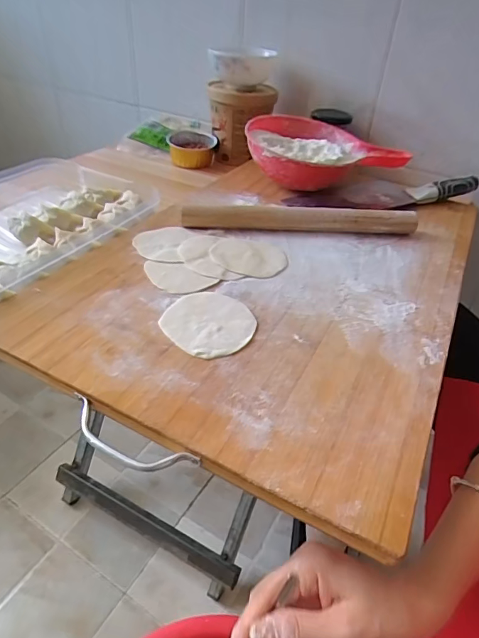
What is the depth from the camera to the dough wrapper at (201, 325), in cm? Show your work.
Edges: (158, 324), (257, 324)
Real span parallel to the image plane: about 8.6 cm
Span in pixels = 257 - 158 = 99 px
Focal length: about 420 px
Depth = focal length * real span / span in pixels = 420 * 8.6 / 99 = 36.5 cm
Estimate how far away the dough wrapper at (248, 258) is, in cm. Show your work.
Edges: (209, 252), (287, 264)
Real span parallel to the image plane: about 8.6 cm
Span in pixels = sqrt((287 - 209)^2 + (264 - 252)^2) = 79 px
Depth = focal length * real span / span in pixels = 420 * 8.6 / 79 = 45.7 cm
